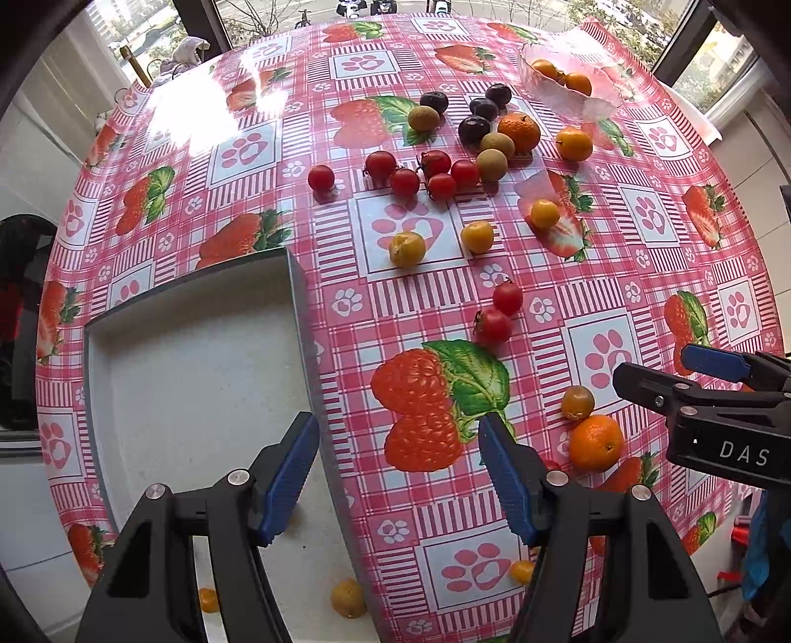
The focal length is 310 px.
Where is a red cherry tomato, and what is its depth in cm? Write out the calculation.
Location: (506, 298)
Edge pixels: (494, 287), (520, 307)
Apparent size = √((520 − 494)² + (307 − 287)²) = 33 px
Physical size ≈ 2.0 cm
Depth = focal length × physical size ÷ apparent size = 310 × 2.0 ÷ 33 = 18.8 cm
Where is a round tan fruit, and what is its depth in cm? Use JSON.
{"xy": [493, 163], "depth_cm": 19.1}
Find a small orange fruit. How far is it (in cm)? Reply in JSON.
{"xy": [597, 438], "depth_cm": 15.0}
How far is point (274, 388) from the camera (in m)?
0.18
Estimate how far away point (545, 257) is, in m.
0.20
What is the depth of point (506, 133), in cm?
19.8
